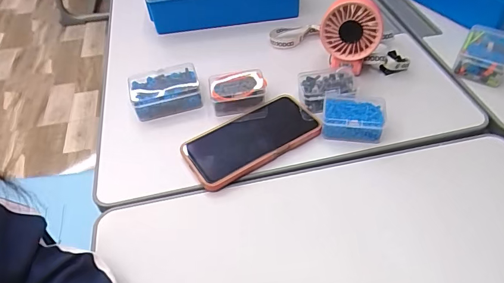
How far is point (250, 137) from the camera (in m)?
0.470
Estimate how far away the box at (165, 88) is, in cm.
53.2
